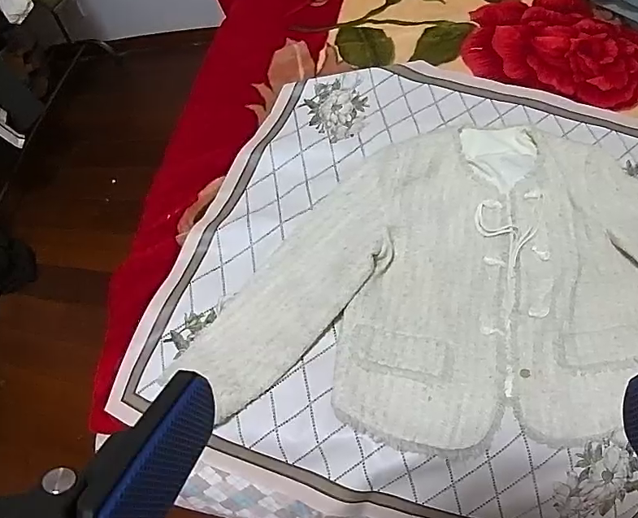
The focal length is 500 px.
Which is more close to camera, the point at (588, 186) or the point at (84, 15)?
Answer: That's the point at (588, 186).
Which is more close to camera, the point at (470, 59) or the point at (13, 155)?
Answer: That's the point at (470, 59).
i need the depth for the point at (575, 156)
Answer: About 78.0cm.
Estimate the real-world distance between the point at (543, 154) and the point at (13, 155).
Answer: Roughly 153.0cm.
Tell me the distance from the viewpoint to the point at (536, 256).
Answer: Close to 73.4cm.
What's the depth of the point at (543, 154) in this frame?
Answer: Approximately 78.5cm.
